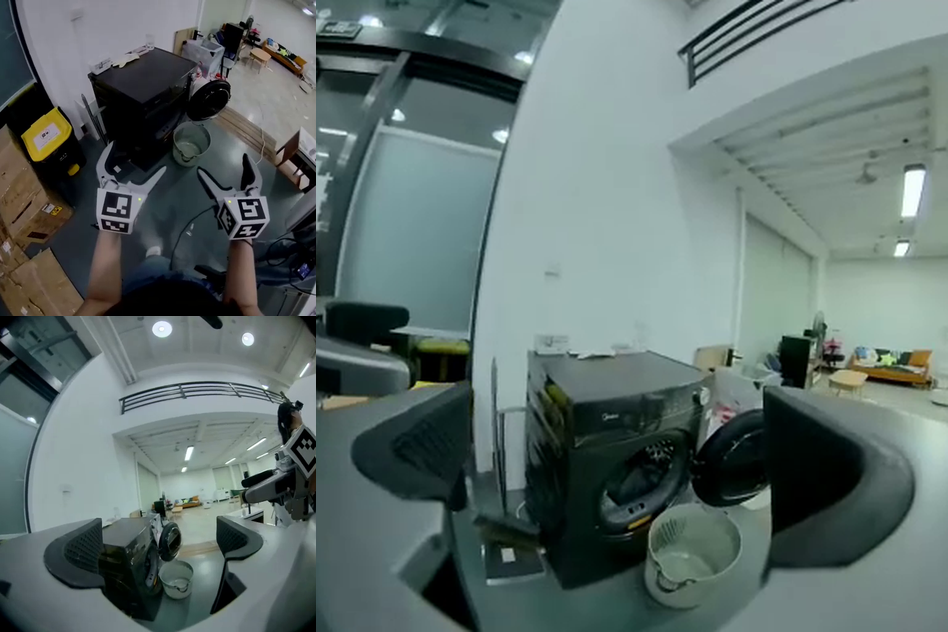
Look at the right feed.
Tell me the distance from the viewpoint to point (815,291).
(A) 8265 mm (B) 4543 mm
(B) 4543 mm
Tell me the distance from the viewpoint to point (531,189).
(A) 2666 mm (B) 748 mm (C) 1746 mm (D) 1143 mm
(D) 1143 mm
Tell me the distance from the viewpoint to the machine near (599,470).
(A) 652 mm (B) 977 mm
(A) 652 mm
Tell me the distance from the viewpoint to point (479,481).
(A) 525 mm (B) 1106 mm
(B) 1106 mm
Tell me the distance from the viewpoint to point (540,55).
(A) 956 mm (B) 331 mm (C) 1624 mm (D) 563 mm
(A) 956 mm
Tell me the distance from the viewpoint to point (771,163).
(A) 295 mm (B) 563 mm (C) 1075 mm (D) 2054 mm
(D) 2054 mm
